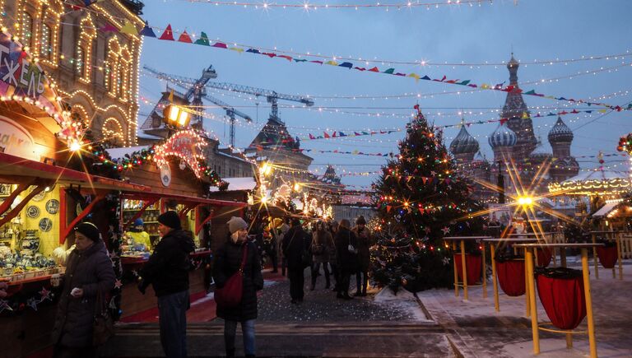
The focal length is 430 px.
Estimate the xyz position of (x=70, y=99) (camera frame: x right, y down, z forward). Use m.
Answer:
(-10.96, -3.52, 19.02)

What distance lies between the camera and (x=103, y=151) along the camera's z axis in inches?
309

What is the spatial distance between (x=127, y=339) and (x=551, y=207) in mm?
45264

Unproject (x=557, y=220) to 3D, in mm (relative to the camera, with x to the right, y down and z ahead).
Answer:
(20491, 3561, 36156)

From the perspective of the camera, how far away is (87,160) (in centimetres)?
760

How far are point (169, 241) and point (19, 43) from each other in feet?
13.6

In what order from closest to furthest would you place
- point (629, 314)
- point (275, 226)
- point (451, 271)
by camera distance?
1. point (629, 314)
2. point (451, 271)
3. point (275, 226)

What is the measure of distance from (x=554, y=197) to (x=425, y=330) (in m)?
31.5

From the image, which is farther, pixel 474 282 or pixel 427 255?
pixel 427 255

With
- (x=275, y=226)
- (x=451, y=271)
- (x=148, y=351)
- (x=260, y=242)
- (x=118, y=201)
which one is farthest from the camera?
(x=275, y=226)

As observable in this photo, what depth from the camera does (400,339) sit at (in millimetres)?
5867

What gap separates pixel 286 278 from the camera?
15633 millimetres

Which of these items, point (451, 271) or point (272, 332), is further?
point (451, 271)

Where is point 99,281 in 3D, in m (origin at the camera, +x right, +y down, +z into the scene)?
(-2.14, 1.02, 4.23)

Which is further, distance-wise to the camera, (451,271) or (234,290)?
(451,271)

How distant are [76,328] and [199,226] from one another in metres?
7.90

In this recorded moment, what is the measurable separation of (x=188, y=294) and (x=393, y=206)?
7158mm

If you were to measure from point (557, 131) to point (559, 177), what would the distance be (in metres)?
8.36

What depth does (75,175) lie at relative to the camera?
5840mm

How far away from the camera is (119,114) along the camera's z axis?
22.9m

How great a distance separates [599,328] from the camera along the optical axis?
20.1ft

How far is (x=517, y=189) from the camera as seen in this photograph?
195ft

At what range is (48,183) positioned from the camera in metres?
5.92
